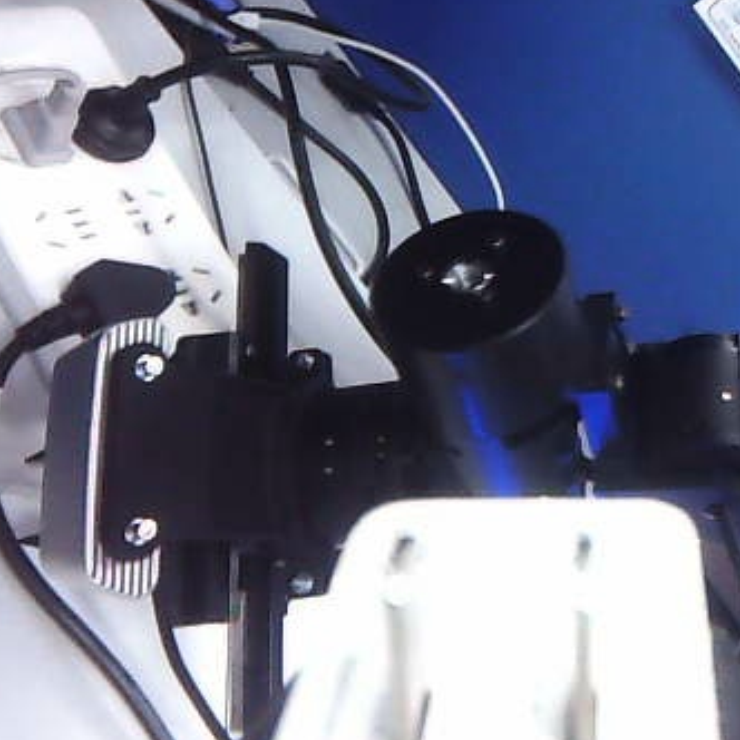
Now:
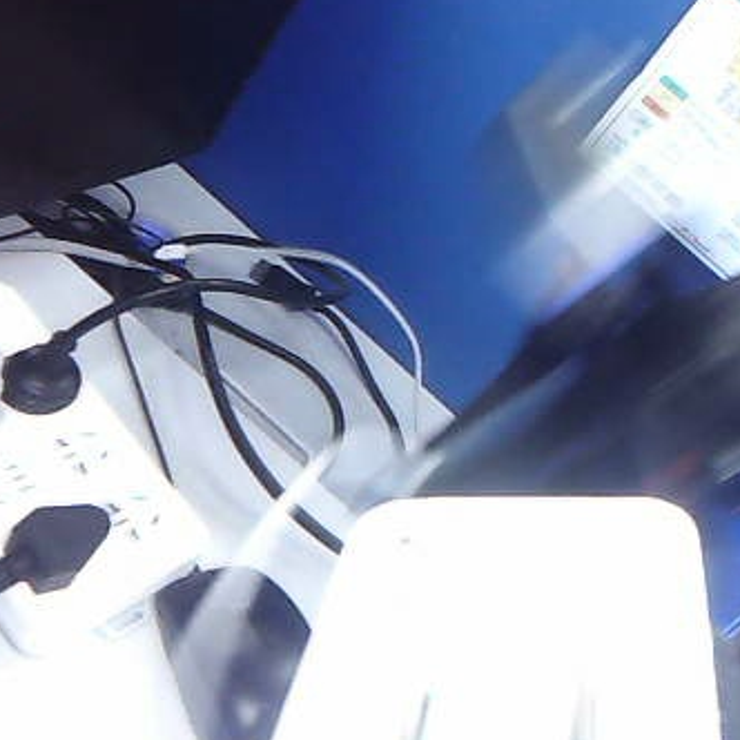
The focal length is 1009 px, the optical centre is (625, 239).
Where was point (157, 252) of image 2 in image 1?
[232, 17]
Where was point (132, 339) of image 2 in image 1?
[203, 107]
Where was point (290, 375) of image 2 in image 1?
[342, 177]
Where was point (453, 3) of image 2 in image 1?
out of view
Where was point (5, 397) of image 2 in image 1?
[76, 136]
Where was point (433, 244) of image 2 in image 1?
[512, 74]
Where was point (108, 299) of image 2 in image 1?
[181, 59]
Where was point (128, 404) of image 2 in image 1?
[195, 171]
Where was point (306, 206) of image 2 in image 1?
[383, 5]
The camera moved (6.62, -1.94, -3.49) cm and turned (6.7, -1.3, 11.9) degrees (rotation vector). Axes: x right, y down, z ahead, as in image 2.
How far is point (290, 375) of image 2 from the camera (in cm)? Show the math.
Same point in image 1: (342, 177)
Lens distortion: small
With the camera's turn undone = (342, 177) rotated by (-6.7, 1.3, -11.9) degrees = (371, 351)
Parallax in x = 371 - 290 = 81 px
Pixels from centre = 371 - 625 = -254 px
Depth = (focal length · move right - pixels from centre · move ahead) / parallax = (1009 · 6.62 - (-254) · (-3.49)) / 81 = (6679.58 - 886.46) / 81 = 5793.12 / 81 = 71.5 cm
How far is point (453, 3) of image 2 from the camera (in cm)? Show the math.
Same point in image 1: out of view, so can't triangulate
Estimated depth ≈ 69.4 cm
